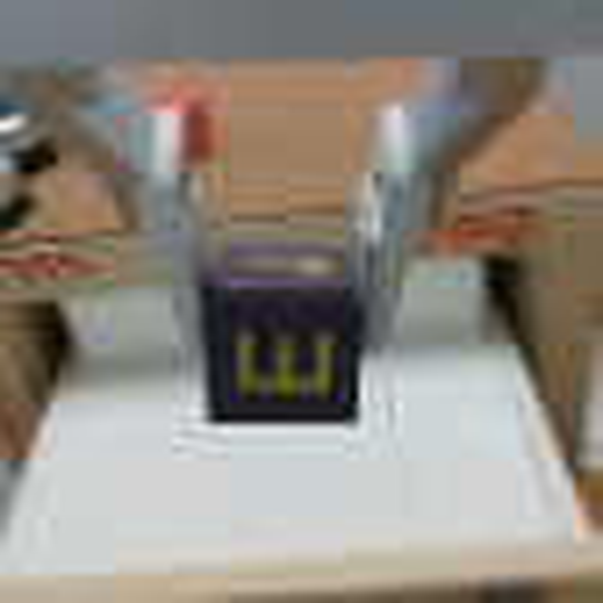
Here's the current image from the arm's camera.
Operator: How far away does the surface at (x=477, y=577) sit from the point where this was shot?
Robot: roughly 0.28 m
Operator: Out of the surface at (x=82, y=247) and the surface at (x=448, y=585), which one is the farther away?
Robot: the surface at (x=82, y=247)
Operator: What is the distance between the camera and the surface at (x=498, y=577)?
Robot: roughly 0.28 m
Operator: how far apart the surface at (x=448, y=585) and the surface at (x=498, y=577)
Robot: roughly 0.02 m
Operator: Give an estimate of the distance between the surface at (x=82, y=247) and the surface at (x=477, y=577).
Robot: roughly 0.28 m
